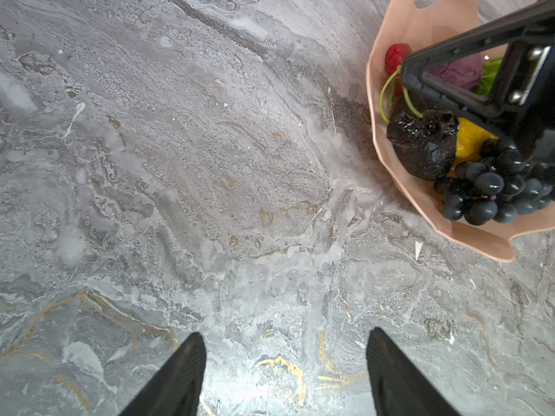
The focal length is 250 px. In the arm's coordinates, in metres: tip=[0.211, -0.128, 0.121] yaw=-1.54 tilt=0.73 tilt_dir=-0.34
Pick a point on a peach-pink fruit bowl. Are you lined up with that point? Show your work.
Peach-pink fruit bowl: pixel (474, 236)
Spot straight below the gripper: (239, 301)
Offset right in the picture ≈ 0.202 m
Offset up in the picture ≈ 0.049 m
Picture right, in the arm's axes = (cos(yaw), sin(yaw)) = (cos(-1.54), sin(-1.54)) = (0.031, -1.000)
Picture up, in the arm's axes = (-sin(yaw), cos(yaw)) = (1.000, 0.031)
Move = offset right · picture right + offset up · picture up = 0.202 · (0.031, -1.000) + 0.049 · (1.000, 0.031) = (0.055, -0.200) m
Goal = tip + move = (0.211, -0.128) + (0.055, -0.200) = (0.266, -0.328) m
Length of the move = √(0.055² + (-0.200)²) = 0.207 m
Lined up (within 0.02 m)? 0.207 ≥ 0.02, so no
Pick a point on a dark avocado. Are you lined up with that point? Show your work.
Dark avocado: pixel (424, 161)
Spot straight below the gripper: (239, 301)
Offset right in the picture ≈ 0.165 m
Offset up in the picture ≈ 0.115 m
Picture right, in the arm's axes = (cos(yaw), sin(yaw)) = (cos(-1.54), sin(-1.54)) = (0.031, -1.000)
Picture up, in the arm's axes = (-sin(yaw), cos(yaw)) = (1.000, 0.031)
Move = offset right · picture right + offset up · picture up = 0.165 · (0.031, -1.000) + 0.115 · (1.000, 0.031) = (0.120, -0.161) m
Goal = tip + move = (0.211, -0.128) + (0.120, -0.161) = (0.331, -0.289) m
Length of the move = √(0.120² + (-0.161)²) = 0.201 m
Lined up (within 0.02 m)? 0.201 ≥ 0.02, so no
